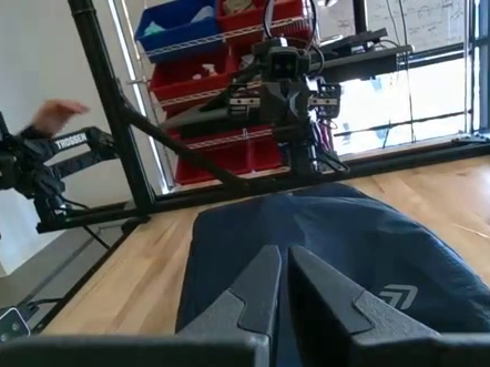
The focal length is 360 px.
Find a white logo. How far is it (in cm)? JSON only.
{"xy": [396, 292], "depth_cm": 24.3}
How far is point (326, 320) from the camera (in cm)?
6.9
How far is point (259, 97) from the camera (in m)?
0.566
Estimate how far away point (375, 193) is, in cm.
62.3
